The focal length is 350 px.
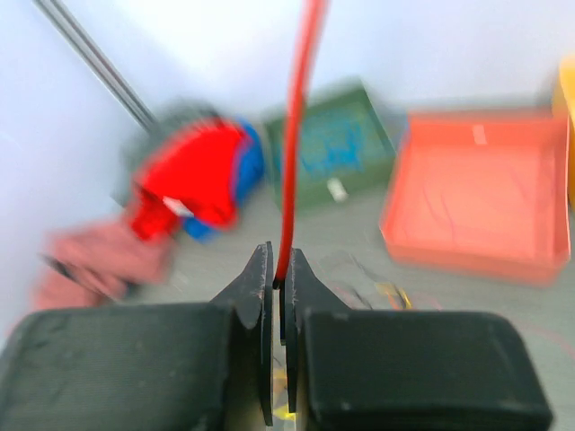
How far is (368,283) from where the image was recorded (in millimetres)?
455

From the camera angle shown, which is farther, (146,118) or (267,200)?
(146,118)

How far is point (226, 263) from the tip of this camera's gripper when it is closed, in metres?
0.421

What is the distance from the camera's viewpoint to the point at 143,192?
1.856 ft

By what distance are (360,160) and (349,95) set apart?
12.1 cm

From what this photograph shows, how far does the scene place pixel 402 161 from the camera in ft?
1.558

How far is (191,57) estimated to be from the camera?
65.7 cm

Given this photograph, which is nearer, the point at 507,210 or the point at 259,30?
the point at 507,210

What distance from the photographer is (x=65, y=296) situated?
22.38 inches

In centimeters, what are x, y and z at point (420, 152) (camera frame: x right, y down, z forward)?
(19.9, -9.6, 53.3)

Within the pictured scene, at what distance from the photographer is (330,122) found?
64.2 centimetres

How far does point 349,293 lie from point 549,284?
0.723 feet

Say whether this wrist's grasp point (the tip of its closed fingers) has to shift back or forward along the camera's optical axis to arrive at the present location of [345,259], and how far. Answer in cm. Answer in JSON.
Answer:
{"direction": "forward", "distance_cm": 33.6}

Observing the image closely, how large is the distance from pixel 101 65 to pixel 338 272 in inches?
25.27

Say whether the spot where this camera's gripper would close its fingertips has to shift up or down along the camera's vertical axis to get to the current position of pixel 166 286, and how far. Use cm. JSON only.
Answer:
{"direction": "down", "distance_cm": 9.9}

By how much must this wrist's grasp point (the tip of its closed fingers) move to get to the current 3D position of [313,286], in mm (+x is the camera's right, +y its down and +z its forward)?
(10, 2, -51)

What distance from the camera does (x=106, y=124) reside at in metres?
0.753

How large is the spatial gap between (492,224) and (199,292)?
1.382ft

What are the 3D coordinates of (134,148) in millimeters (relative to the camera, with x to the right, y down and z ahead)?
(-361, -155, 818)

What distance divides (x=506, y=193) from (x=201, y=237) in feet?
1.510

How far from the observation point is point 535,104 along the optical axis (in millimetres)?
522

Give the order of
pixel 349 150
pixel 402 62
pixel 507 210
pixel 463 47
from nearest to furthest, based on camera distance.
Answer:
pixel 507 210, pixel 463 47, pixel 402 62, pixel 349 150

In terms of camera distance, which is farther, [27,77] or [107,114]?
[107,114]

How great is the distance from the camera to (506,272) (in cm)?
37.7

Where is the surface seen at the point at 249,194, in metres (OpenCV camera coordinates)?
(-0.070, -0.037, 0.624)

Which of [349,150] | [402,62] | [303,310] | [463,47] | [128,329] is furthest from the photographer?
[349,150]

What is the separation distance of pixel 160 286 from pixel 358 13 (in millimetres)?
515
